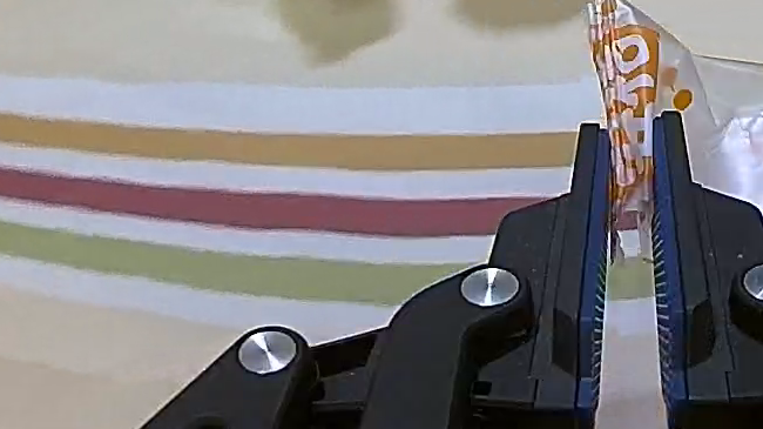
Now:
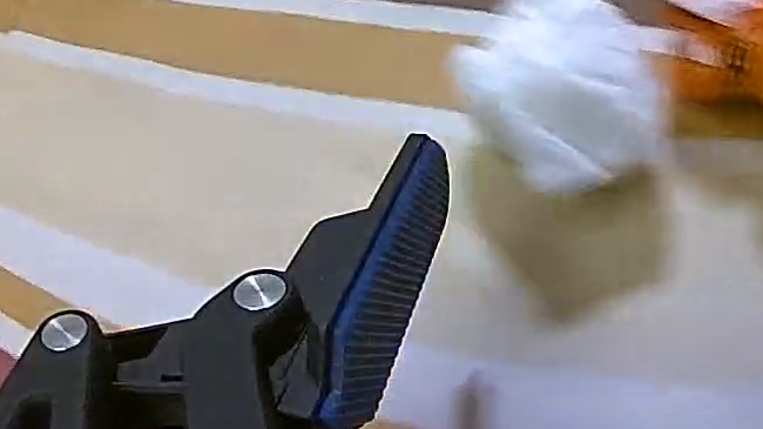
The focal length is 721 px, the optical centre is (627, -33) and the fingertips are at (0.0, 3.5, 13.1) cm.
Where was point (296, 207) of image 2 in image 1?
[174, 27]
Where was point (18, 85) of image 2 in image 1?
out of view
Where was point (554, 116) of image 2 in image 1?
out of view
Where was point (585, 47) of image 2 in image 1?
out of view
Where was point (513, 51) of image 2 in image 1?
out of view
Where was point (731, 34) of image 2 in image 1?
out of view
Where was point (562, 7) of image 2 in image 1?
out of view
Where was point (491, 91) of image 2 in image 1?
out of view
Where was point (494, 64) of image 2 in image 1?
out of view
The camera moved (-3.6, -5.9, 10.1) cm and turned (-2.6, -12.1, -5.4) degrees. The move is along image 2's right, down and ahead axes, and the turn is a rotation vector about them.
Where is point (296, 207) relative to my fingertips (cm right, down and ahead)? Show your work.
In image 1: (174, 27)
Lens distortion: too large to triangulate
Depth by eye ≈ 15.0 cm
Right of the camera ≈ -7.8 cm
Down from the camera ≈ 5.6 cm
Offset = (right, down, depth) − fingertips = (-7.8, 5.6, 15.0) − (0.0, 3.5, 13.1) = (-7.8, 2.1, 1.9) cm
Would closing now pinch that exact spot? no
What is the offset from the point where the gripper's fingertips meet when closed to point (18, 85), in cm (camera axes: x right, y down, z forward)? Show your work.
In image 1: out of view, so can't triangulate
Depth by eye ≈ 16.8 cm
Right of the camera ≈ -19.7 cm
Down from the camera ≈ 3.8 cm
Offset = (right, down, depth) − fingertips = (-19.7, 3.8, 16.8) − (0.0, 3.5, 13.1) = (-19.7, 0.3, 3.7) cm
Would closing now pinch that exact spot? no
